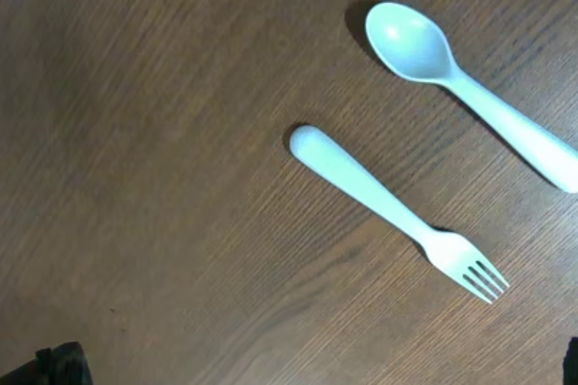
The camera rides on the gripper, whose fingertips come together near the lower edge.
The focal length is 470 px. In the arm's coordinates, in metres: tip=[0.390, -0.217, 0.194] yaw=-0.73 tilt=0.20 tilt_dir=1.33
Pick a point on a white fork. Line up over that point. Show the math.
White fork: pixel (451, 251)
Where the gripper would land: (347, 175)
Offset right in the picture ≈ 0.066 m
Offset up in the picture ≈ -0.047 m
Picture right, in the arm's axes = (cos(yaw), sin(yaw)) = (cos(-0.73), sin(-0.73)) = (0.745, -0.667)
Picture up, in the arm's axes = (-sin(yaw), cos(yaw)) = (0.667, 0.745)
Move = offset right * picture right + offset up * picture up = 0.066 * (0.745, -0.667) + (-0.047) * (0.667, 0.745) = (0.018, -0.079) m
Target = tip + move = (0.390, -0.217) + (0.018, -0.079) = (0.408, -0.296) m
Length of the move = sqrt(0.018^2 + (-0.079)^2) = 0.081 m
Lined up before moving (within 0.02 m)? 0.081 >= 0.02, so no
